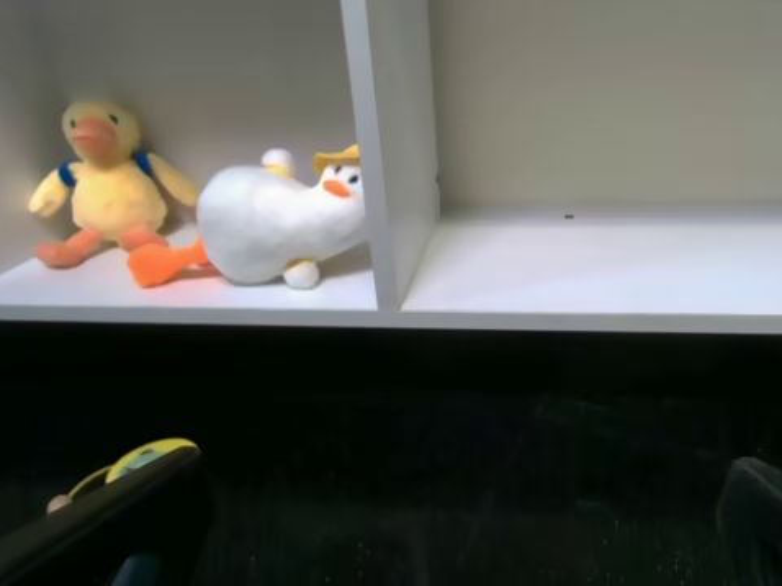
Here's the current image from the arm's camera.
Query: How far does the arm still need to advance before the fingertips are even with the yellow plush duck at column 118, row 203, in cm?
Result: 30.4cm
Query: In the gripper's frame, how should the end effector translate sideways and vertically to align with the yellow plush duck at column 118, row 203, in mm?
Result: left: 265mm, down: 53mm
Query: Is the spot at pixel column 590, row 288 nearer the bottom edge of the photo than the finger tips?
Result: no
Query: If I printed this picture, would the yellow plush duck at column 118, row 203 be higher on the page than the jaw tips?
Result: yes
